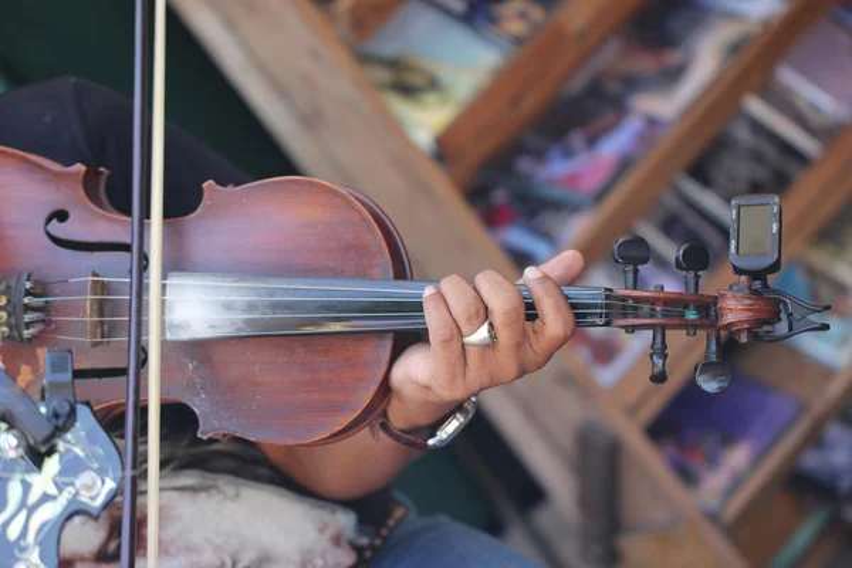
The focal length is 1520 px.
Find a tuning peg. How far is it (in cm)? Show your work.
Location: (659, 352)
Opposite edges: (658, 384), (659, 284)
Size in pixels = sqrt((659 - 658)**2 + (384 - 284)**2) = 100 px
Actual size ~ 5.9 cm
Depth = focal length * actual size / size in pixels = 1520 * 5.9 / 100 = 89.7 cm
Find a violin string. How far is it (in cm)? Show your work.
Location: (254, 332)
Opposite edges: (39, 332), (697, 321)
Size in pixels = sqrt((697 - 39)**2 + (332 - 321)**2) = 658 px
Actual size ~ 39.2 cm
Depth = focal length * actual size / size in pixels = 1520 * 39.2 / 658 = 90.6 cm
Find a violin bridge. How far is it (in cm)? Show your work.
Location: (95, 310)
Opposite edges: (94, 271), (97, 345)
Size in pixels = sqrt((97 - 94)**2 + (345 - 271)**2) = 74 px
Actual size ~ 4.7 cm
Depth = focal length * actual size / size in pixels = 1520 * 4.7 / 74 = 96.5 cm
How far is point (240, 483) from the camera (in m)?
1.022
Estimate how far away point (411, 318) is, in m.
0.901
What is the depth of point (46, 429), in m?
0.819
